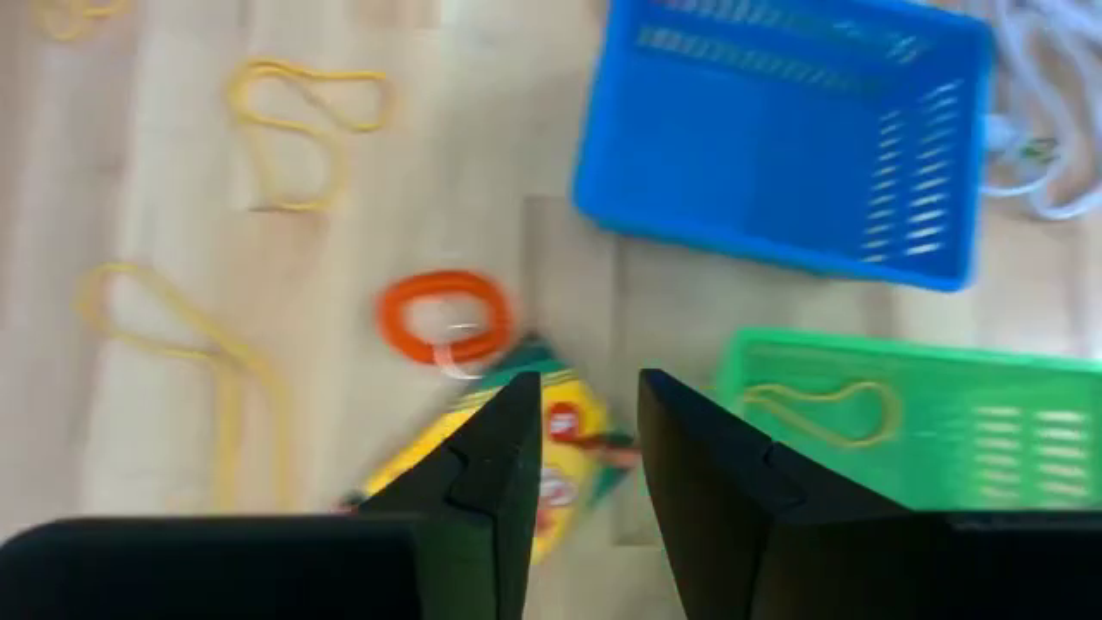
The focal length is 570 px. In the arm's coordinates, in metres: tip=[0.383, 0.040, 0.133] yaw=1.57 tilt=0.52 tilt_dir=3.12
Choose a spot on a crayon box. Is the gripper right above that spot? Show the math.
Crayon box: at (560, 458)
Going straight down, the gripper lands at: (569, 404)
Gap right in the image ≈ -0.004 m
Gap up in the image ≈ -0.023 m
Image right, in the arm's axes = (cos(yaw), sin(yaw)) = (cos(1.57), sin(1.57)) = (0.001, 1.000)
Image up, in the arm's axes = (-sin(yaw), cos(yaw)) = (-1.000, 0.001)
Move = gap right × image right + gap up × image up = -0.004 × (0.001, 1.000) + (-0.023) × (-1.000, 0.001) = (0.023, -0.004) m
Goal = tip + move = (0.383, 0.040) + (0.023, -0.004) = (0.406, 0.036) m
Length of the move = √(0.023² + (-0.004)²) = 0.023 m
Lined up (within 0.02 m)? 0.023 ≥ 0.02, so no
